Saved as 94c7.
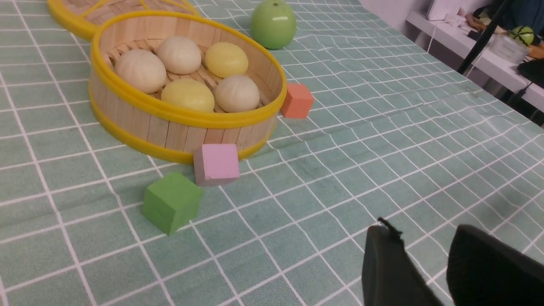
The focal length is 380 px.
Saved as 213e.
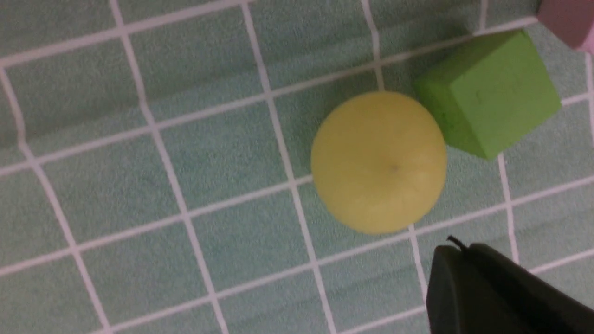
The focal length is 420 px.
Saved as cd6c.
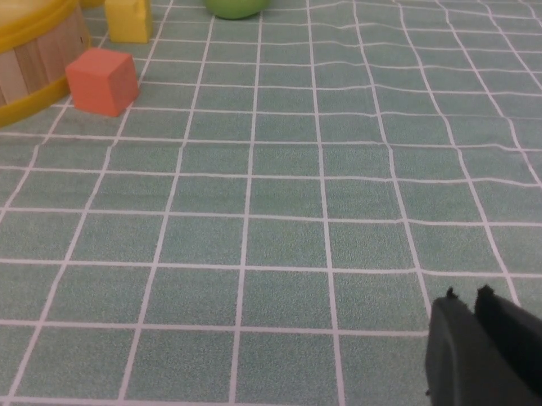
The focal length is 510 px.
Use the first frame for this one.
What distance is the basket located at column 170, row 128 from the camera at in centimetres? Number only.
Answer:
37.4
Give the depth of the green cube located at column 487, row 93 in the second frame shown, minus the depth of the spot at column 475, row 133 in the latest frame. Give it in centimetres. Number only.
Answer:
-22.2
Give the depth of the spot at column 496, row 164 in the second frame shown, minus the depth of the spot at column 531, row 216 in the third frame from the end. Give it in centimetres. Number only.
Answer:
-34.9
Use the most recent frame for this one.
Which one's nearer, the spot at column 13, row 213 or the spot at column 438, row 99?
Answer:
spot at column 13, row 213
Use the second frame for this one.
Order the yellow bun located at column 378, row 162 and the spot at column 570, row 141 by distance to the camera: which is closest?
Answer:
yellow bun located at column 378, row 162
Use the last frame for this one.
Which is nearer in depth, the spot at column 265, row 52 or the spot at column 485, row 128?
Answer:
spot at column 485, row 128
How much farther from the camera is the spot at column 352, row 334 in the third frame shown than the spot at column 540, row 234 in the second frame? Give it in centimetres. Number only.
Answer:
5.0
